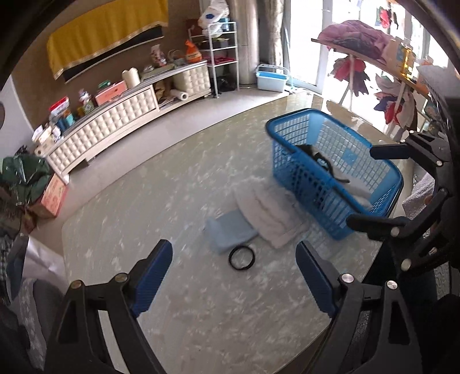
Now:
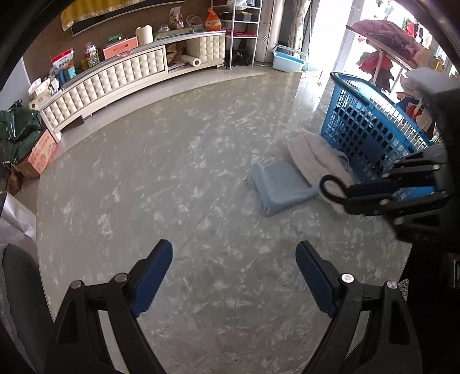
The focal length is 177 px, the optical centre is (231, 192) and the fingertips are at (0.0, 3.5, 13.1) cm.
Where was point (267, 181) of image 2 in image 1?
[217, 230]
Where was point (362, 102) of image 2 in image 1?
[290, 150]
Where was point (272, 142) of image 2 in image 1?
[227, 193]
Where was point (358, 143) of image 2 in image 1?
[297, 183]
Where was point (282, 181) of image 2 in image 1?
[230, 227]
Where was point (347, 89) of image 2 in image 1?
[277, 141]
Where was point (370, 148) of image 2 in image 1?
[307, 187]
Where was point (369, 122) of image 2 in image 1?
[299, 166]
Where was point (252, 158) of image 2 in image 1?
[209, 211]
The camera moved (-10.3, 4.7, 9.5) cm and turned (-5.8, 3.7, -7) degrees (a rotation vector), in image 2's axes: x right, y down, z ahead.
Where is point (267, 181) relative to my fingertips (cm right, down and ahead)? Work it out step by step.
Match in image 1: (217, 230)
Lens distortion: small
Corrected for the turn = (217, 230) rotated by (5.8, -3.7, 7) degrees = (202, 209)
Parallax in x = 202 − 267 = -65 px
Pixels from centre = 202 − 231 = -29 px
Depth = (focal length × move right − pixels from centre × move ahead) / parallax = (177 × (-10.3) − (-29) × 9.5) / (-65) = (-1823.1 − (-275.5)) / (-65) = -1547.6 / (-65) = 23.8 cm
Right of the camera ≈ 5.0 cm
Down from the camera ≈ -1.6 cm
From the fingertips = (right, down, depth) − fingertips = (5.0, -1.6, 23.8) − (0.0, 3.5, 13.1) = (5.0, -5.1, 10.7) cm
If I closed now, would that point be between the fingertips? no
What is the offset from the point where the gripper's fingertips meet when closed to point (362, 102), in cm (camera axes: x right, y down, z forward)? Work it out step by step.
Match in image 1: (290, 150)
Lens distortion: too large to triangulate
Depth ≈ 17.9 cm
Right of the camera ≈ 19.3 cm
Down from the camera ≈ -13.3 cm
From the fingertips = (right, down, depth) − fingertips = (19.3, -13.3, 17.9) − (0.0, 3.5, 13.1) = (19.3, -16.8, 4.8) cm
If I closed now, would that point be between the fingertips? no
